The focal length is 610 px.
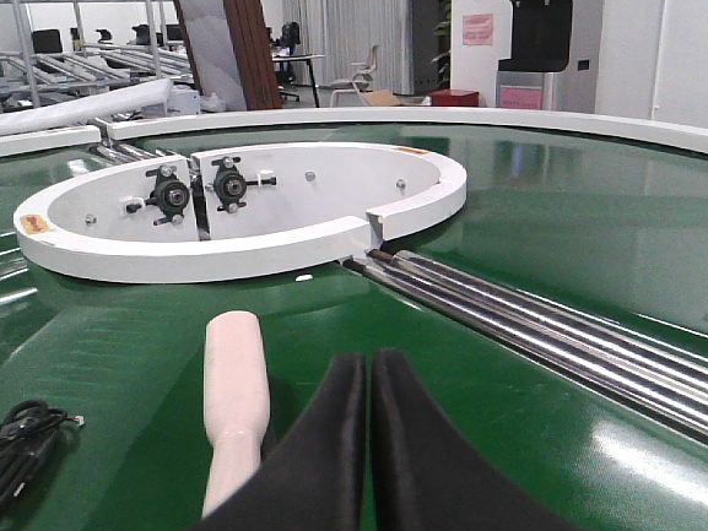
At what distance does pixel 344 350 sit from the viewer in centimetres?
50.8

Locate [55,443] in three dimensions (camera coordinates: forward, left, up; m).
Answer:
(0.407, 0.194, -0.116)

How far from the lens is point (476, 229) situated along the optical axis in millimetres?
780

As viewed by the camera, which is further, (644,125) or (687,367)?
(644,125)

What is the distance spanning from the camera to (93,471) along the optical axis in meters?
0.387

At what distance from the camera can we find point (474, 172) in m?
1.081

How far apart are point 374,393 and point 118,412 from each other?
39.0 cm

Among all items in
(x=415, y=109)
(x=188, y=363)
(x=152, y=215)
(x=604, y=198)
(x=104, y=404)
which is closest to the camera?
(x=104, y=404)

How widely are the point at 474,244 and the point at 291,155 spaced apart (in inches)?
21.34

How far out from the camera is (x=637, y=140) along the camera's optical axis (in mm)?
1278

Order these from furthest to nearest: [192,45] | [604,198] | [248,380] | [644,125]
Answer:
1. [192,45]
2. [644,125]
3. [604,198]
4. [248,380]

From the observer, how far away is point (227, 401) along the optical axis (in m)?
0.347

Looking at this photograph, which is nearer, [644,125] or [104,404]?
[104,404]

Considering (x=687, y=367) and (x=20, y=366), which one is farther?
(x=20, y=366)

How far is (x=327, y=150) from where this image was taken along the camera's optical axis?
3.793 feet

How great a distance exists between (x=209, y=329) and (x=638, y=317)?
0.369 metres

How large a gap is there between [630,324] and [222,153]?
0.818m

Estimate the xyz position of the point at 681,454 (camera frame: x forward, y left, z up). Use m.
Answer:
(0.369, -0.197, -0.113)

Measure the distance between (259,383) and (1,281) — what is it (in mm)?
465

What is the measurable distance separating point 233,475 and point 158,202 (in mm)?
854

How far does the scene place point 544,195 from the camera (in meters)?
0.913

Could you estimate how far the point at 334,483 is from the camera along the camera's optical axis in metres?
0.074

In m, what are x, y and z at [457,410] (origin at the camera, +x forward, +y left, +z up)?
(0.423, -0.071, -0.100)
